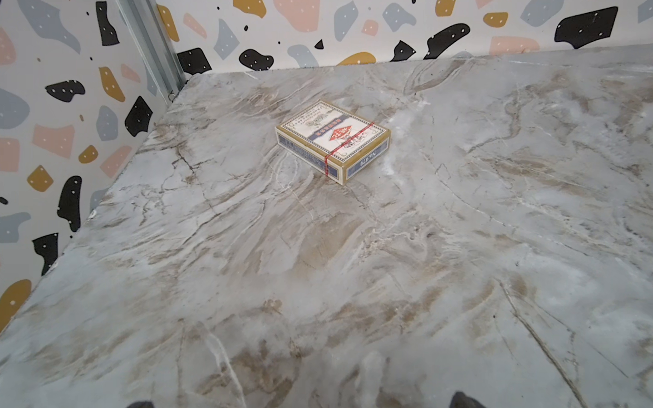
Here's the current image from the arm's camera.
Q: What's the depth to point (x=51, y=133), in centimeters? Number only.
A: 30.0
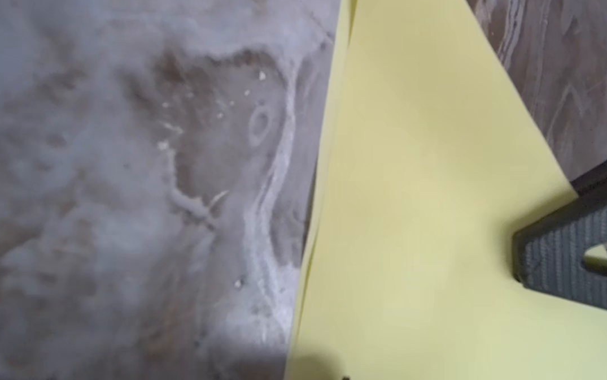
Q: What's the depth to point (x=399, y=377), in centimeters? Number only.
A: 10.3
